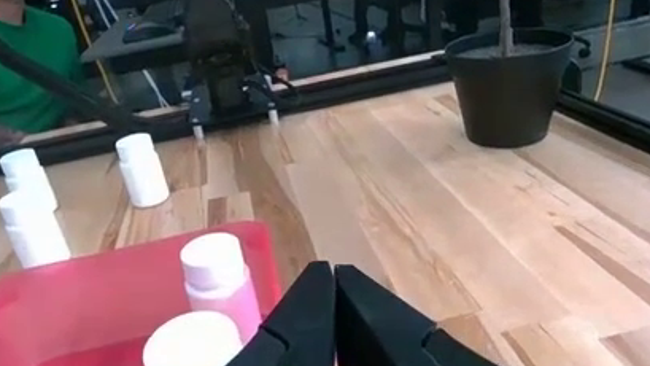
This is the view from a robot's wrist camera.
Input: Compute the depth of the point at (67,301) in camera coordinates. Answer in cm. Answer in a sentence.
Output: The depth of the point at (67,301) is 32.7 centimetres.
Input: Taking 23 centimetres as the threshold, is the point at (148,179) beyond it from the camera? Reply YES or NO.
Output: YES
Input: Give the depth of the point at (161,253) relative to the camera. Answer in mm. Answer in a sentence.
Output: From the lens, the point at (161,253) is about 327 millimetres away.
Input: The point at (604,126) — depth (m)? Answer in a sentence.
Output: Seen from the camera, the point at (604,126) lies at a depth of 0.555 metres.
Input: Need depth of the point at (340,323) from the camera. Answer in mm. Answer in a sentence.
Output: The depth of the point at (340,323) is 83 millimetres.
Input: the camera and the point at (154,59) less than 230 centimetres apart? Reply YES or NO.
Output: YES
